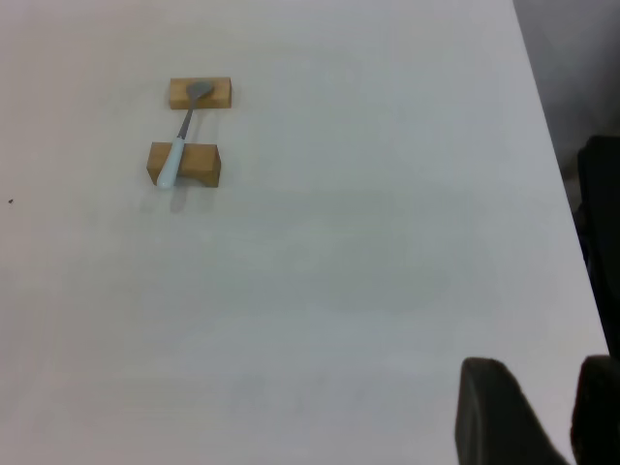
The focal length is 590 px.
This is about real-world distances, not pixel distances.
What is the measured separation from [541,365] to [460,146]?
0.216 meters

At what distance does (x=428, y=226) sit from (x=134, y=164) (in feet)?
0.923

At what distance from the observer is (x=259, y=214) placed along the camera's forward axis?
0.534m

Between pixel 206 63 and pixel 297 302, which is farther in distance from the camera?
pixel 206 63

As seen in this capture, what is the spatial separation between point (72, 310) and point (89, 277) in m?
0.031

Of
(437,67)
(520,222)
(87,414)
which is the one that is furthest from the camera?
(437,67)

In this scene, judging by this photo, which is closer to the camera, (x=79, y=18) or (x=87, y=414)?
(x=87, y=414)

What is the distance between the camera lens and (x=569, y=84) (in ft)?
3.406

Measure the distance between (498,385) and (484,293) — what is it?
0.402 metres

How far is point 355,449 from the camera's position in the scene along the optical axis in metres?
0.436

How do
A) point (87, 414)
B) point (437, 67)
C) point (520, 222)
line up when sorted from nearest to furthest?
point (87, 414) < point (520, 222) < point (437, 67)

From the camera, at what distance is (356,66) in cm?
61.6

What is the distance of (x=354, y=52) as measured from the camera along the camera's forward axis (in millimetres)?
625

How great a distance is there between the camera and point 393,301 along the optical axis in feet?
1.611

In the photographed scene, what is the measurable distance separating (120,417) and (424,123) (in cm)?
38.0

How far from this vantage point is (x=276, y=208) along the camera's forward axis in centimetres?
53.6

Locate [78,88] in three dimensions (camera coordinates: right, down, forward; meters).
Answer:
(-0.231, -0.153, 0.608)

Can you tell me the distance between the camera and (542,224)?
0.524 metres

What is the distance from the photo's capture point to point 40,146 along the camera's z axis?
573 mm

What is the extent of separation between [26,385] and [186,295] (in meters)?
0.138

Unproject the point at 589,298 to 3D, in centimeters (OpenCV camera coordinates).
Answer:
(23.4, 5.0, 49.1)

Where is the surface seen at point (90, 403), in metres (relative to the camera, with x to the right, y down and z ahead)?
(-0.164, 0.127, 0.455)
